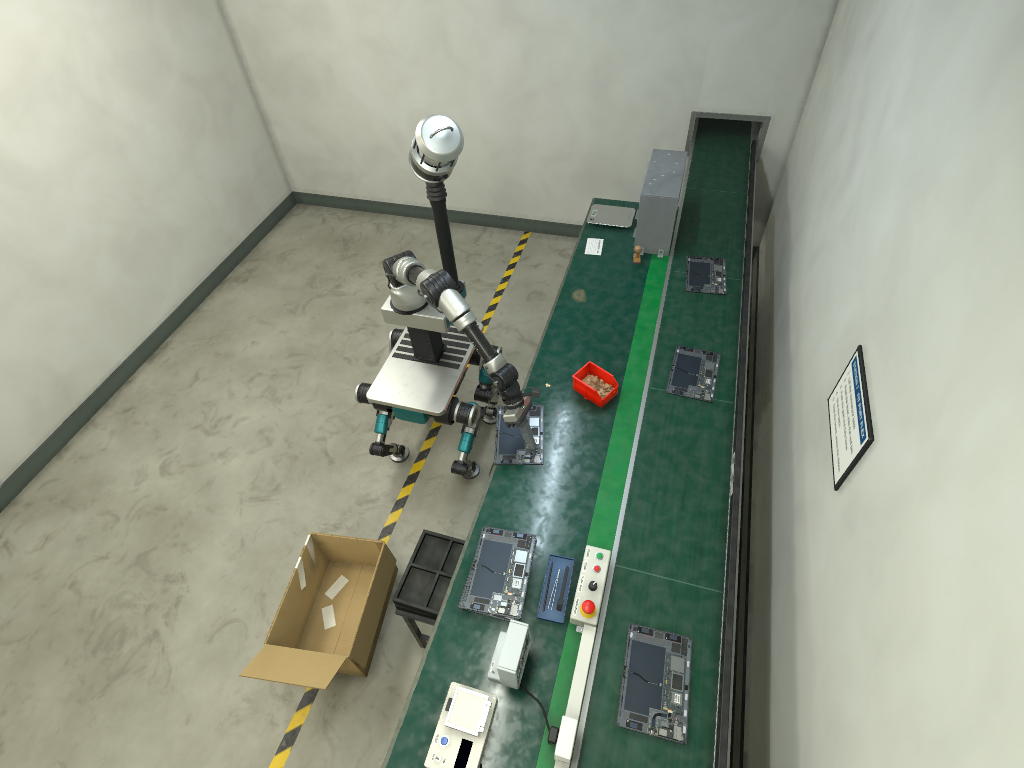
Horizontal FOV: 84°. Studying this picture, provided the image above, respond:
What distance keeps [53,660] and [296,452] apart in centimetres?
124.9

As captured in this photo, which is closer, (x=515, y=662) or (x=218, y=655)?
(x=515, y=662)

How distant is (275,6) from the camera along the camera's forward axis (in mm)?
3420

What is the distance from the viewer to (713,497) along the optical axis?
180.6 centimetres

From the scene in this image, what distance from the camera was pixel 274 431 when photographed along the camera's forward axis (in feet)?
9.96

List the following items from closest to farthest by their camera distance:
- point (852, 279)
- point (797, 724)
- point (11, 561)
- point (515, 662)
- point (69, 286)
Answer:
point (515, 662)
point (797, 724)
point (852, 279)
point (11, 561)
point (69, 286)

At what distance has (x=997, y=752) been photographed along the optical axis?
74.7 cm

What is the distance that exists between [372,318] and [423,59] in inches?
62.18

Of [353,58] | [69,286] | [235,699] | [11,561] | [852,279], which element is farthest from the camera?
[353,58]

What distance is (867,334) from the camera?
149.0 centimetres

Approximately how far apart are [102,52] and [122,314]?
4.415ft

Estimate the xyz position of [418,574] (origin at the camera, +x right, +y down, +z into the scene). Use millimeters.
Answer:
(-326, 665, 1981)

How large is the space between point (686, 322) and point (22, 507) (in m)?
3.29

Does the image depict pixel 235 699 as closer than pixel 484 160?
Yes

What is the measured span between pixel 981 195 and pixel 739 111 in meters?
2.39

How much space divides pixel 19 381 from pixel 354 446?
5.391 feet

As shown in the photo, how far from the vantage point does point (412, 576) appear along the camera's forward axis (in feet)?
6.49

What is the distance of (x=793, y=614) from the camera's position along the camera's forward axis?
1658 mm

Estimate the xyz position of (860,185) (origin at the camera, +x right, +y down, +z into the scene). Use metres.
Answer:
(1.098, -0.626, 1.790)

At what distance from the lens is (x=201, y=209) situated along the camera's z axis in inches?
143.89

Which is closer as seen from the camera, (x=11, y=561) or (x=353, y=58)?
(x=11, y=561)

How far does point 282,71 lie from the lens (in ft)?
12.22

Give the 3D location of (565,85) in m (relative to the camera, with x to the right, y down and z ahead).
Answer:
(0.308, -1.721, 3.274)
